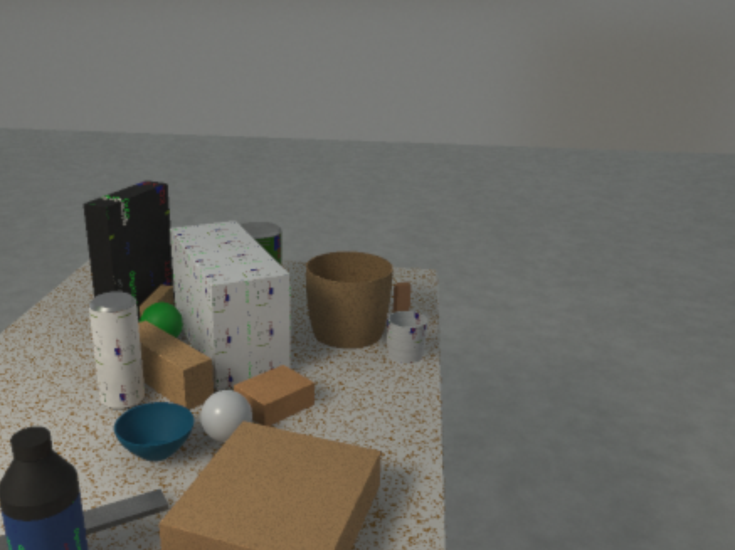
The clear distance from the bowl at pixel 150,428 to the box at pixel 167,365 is 4.0 centimeters.
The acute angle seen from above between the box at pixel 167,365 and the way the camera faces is 49°.
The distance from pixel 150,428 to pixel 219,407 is 8.9 centimeters.
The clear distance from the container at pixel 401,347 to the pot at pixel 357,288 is 1.5 centimeters.
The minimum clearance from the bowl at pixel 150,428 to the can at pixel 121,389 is 5.5 centimeters.
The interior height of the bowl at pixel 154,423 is 3.4 centimeters.
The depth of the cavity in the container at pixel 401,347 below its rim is 5.1 centimeters.
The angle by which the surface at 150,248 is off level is 90°.
